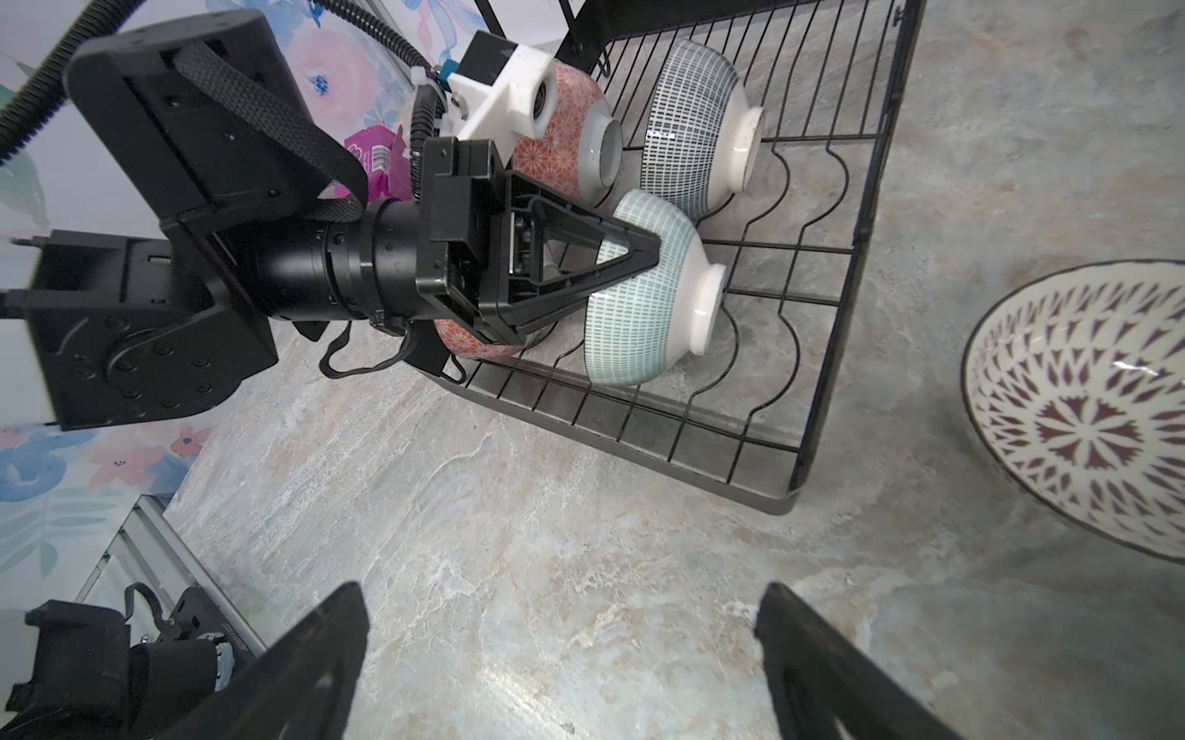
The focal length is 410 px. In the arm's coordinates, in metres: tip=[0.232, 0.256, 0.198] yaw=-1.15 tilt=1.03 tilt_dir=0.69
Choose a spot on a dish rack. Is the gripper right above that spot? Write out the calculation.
Dish rack: at (722, 425)
Going straight down, the gripper lands at: (698, 613)
Gap right in the image ≈ 0.031 m
Gap up in the image ≈ 0.104 m
Image right, in the arm's axes = (cos(yaw), sin(yaw)) = (cos(-1.15), sin(-1.15)) = (0.408, -0.913)
Image up, in the arm's axes = (-sin(yaw), cos(yaw)) = (0.913, 0.408)
Move = gap right × image right + gap up × image up = 0.031 × (0.408, -0.913) + 0.104 × (0.913, 0.408) = (0.108, 0.014) m
Goal = tip + move = (0.232, 0.256) + (0.108, 0.014) = (0.340, 0.270) m
Length of the move = √(0.108² + 0.014²) = 0.109 m
Lined up (within 0.02 m)? 0.109 ≥ 0.02, so no
